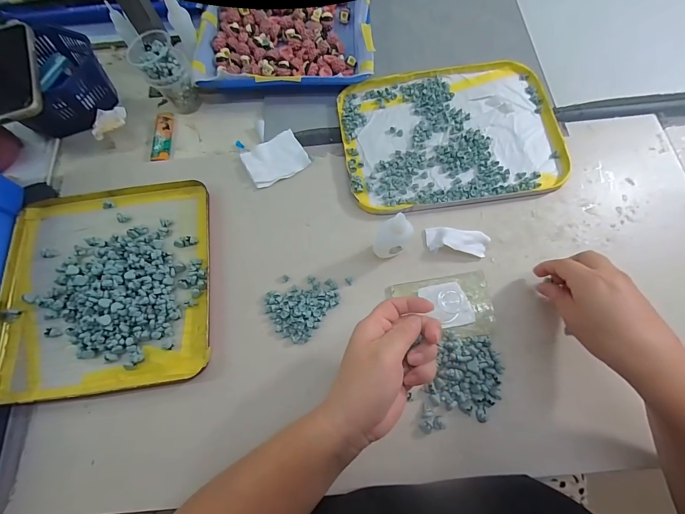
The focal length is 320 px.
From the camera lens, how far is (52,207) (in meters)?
0.418

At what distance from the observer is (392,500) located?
0.465m

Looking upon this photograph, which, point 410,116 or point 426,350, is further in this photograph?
point 410,116

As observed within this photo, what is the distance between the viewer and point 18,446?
34.3cm

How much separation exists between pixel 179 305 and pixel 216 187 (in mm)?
154

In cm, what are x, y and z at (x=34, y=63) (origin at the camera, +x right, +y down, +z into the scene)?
(-38.4, -24.1, 40.3)

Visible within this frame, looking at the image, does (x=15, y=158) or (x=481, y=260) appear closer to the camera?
(x=481, y=260)

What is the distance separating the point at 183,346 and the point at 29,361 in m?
0.176

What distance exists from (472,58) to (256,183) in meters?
0.382

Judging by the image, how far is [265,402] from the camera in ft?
1.130

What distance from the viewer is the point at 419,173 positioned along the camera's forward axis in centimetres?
41.4

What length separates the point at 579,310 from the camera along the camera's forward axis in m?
0.285

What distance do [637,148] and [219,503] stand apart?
612 mm

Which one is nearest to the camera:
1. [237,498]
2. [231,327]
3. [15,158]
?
[237,498]

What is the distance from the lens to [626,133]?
0.428 metres

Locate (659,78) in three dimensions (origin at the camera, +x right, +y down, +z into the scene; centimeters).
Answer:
(46.0, -25.9, 47.1)

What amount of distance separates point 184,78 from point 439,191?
37.0cm

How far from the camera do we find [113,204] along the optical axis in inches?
16.35

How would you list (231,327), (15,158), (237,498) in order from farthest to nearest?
(15,158), (231,327), (237,498)

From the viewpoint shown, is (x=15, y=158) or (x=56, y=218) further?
(x=15, y=158)

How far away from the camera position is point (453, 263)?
378mm

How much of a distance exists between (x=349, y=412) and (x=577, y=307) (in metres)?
0.219

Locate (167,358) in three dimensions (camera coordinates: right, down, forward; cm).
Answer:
(-18.9, 10.9, 35.0)
